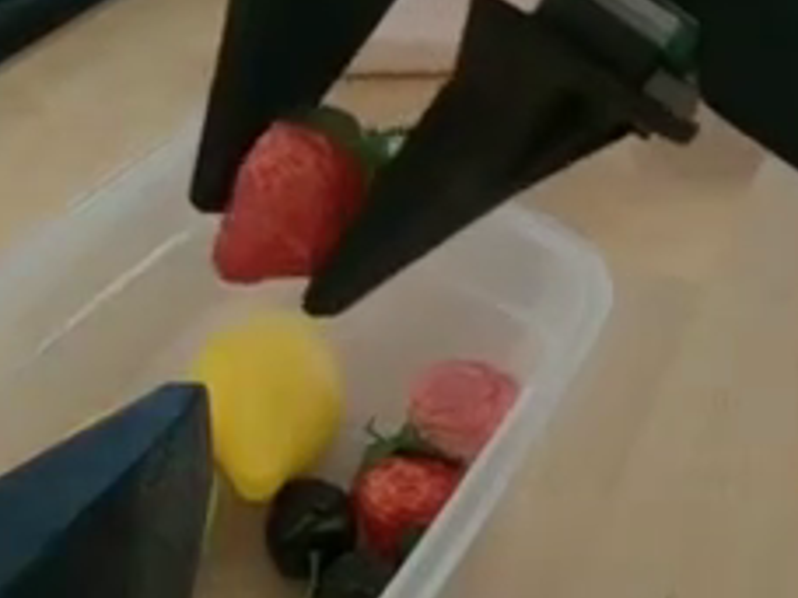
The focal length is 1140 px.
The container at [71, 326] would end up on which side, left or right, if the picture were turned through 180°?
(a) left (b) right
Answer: (b)
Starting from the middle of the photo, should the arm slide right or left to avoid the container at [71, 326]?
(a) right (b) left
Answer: (a)
